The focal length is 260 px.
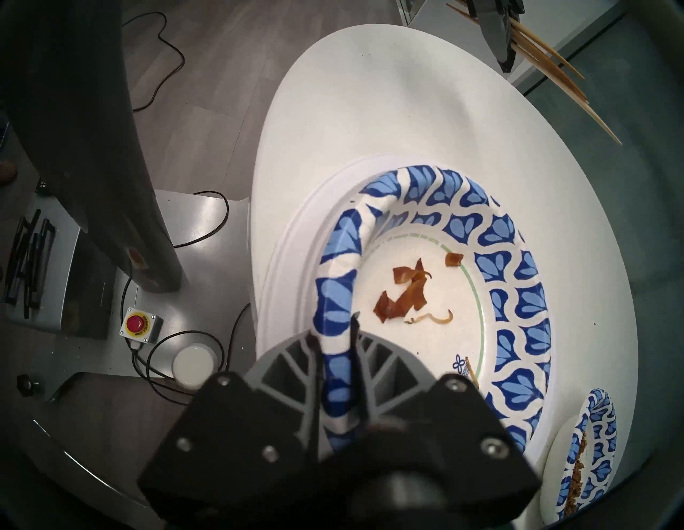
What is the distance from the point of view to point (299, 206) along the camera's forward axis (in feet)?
0.56

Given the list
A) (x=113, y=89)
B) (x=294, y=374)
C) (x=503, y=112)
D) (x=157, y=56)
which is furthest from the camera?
(x=157, y=56)

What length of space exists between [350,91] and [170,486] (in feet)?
0.96

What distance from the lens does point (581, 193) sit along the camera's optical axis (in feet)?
1.60

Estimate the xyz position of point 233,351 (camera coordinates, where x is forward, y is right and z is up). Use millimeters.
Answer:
(702, -295, -261)

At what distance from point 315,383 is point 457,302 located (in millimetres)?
144

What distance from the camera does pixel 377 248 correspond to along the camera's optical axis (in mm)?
168

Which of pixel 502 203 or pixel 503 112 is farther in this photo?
pixel 503 112

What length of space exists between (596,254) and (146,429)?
1146 mm

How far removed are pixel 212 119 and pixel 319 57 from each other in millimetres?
1031

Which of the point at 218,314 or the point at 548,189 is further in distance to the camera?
the point at 218,314

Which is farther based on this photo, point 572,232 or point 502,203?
point 572,232

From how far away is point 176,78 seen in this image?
3.365 feet

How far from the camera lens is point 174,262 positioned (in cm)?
59.4

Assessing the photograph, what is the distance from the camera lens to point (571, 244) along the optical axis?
1.177 ft

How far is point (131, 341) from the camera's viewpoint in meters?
0.59

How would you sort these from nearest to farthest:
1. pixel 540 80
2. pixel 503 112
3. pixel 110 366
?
pixel 503 112
pixel 110 366
pixel 540 80

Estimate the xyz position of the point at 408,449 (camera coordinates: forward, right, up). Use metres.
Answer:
(0.051, 0.015, -0.042)

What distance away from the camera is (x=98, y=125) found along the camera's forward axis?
17.9cm

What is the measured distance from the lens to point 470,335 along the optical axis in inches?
7.28

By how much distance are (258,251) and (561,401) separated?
33.9 cm

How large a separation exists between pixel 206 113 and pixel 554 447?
1398mm

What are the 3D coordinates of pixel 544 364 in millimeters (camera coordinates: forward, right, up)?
(158, 143, -74)
